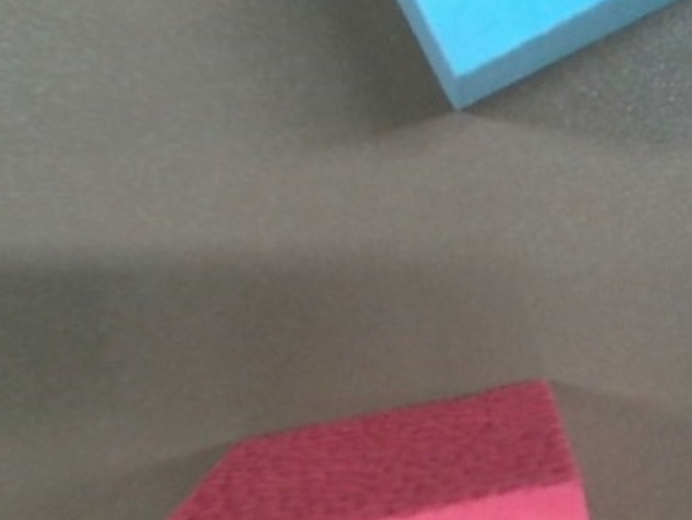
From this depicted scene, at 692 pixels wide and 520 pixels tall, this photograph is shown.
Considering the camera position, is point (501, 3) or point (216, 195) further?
point (216, 195)

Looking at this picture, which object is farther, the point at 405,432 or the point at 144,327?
the point at 144,327

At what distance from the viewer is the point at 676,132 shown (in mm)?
161

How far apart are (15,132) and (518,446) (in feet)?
0.355

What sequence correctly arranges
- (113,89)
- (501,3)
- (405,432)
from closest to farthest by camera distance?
(501,3)
(405,432)
(113,89)

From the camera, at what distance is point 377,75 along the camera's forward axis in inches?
6.58

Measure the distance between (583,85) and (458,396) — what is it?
0.199 ft

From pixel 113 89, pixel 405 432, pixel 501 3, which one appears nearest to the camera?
pixel 501 3

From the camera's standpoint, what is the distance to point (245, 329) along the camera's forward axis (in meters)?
0.174

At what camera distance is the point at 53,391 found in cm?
18.0

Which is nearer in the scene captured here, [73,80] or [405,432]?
[405,432]

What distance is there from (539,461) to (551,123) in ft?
0.219

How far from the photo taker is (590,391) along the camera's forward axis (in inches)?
6.55

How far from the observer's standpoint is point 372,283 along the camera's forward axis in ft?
0.559

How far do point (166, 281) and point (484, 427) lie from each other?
0.067m

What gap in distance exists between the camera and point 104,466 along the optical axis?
0.590ft

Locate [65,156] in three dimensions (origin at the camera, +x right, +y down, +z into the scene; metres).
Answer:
(-0.051, -0.019, 0.176)

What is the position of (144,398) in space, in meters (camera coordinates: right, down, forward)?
(-0.037, 0.026, 0.178)

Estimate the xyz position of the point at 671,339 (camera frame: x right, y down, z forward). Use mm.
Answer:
(59, 14, 164)

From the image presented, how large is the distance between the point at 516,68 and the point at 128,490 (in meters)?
0.108

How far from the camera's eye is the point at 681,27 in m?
0.159

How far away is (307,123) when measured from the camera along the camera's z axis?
0.169 m

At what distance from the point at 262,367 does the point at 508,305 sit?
1.86 inches
